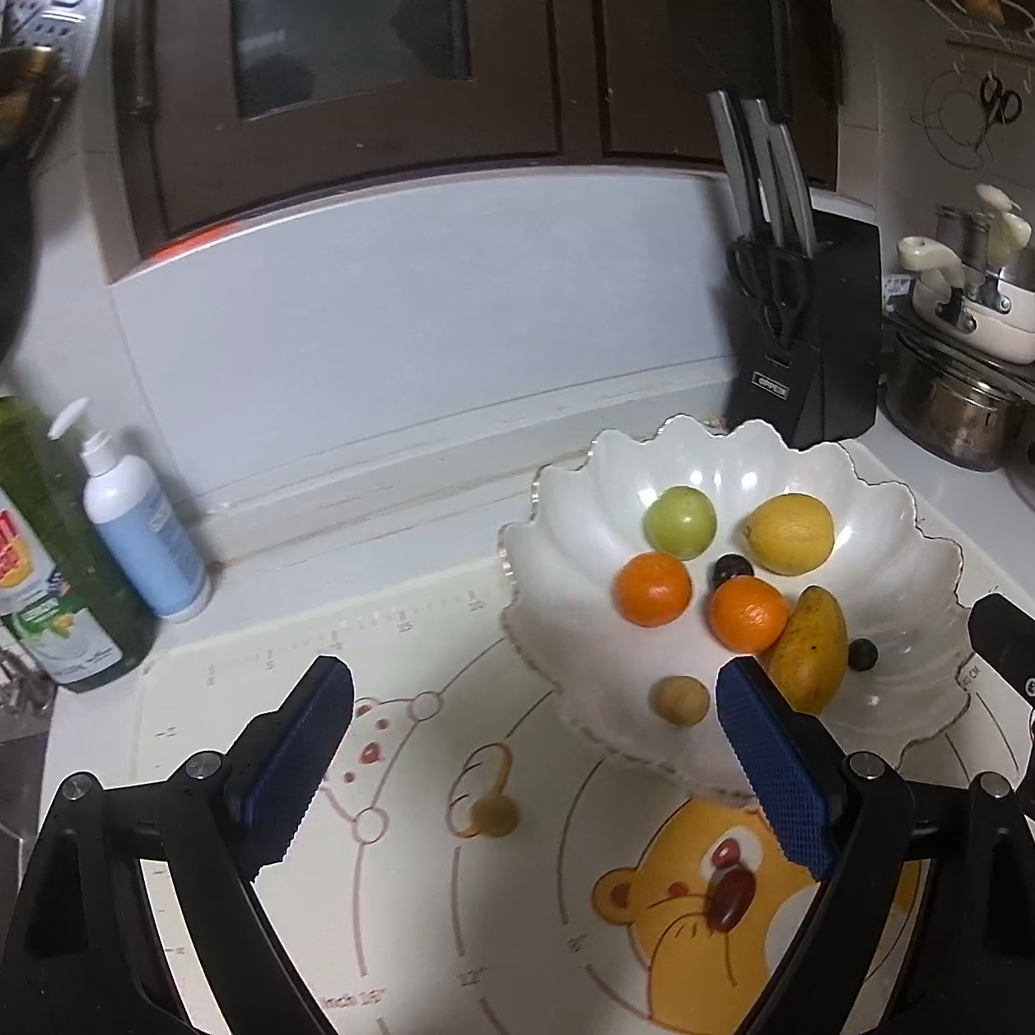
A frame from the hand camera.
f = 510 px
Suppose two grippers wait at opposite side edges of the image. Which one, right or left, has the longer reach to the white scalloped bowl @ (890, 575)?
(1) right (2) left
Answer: 2
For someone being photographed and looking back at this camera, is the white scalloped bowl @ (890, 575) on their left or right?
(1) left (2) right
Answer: 1
